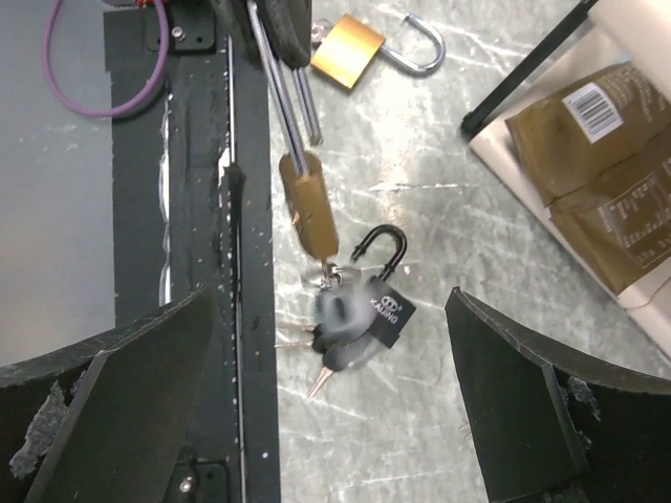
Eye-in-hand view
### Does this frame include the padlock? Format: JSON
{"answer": true}

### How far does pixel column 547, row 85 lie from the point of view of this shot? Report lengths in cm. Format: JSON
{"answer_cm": 39.8}

